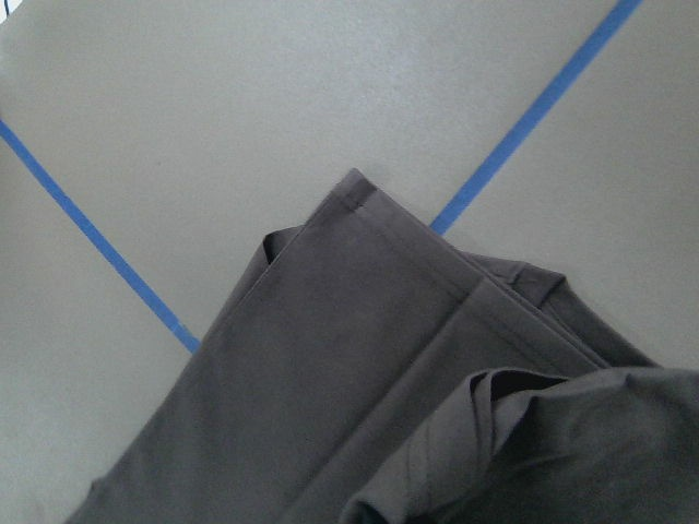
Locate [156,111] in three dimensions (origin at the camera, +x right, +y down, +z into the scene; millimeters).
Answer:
(-143, -109, 371)

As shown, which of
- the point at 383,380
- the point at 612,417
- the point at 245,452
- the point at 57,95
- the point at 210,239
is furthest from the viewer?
the point at 57,95

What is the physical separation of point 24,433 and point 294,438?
8.63 inches

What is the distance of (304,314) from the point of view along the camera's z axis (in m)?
0.32

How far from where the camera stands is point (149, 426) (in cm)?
34.1

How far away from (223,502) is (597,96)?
0.33 metres

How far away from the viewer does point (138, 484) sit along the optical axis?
338mm

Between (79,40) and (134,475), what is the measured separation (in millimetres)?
335

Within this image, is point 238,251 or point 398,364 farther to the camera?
point 238,251

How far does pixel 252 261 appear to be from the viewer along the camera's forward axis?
0.33m

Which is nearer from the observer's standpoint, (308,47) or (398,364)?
(398,364)

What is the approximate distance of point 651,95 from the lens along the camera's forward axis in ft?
0.89

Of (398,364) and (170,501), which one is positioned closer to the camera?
(398,364)

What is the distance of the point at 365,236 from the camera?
1.013 feet

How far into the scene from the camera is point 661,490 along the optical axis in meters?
0.24

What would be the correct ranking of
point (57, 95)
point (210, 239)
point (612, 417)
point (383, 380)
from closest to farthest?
point (612, 417)
point (383, 380)
point (210, 239)
point (57, 95)

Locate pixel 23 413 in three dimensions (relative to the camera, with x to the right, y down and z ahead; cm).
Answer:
(-24.5, 11.4, 37.7)

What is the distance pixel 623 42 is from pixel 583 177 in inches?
3.09

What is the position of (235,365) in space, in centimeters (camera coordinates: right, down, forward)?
(-7.5, 6.8, 32.7)

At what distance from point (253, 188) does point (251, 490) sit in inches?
7.60

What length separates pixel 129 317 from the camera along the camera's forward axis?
0.36m

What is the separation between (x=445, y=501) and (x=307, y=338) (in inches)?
4.78

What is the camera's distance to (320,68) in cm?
33.4
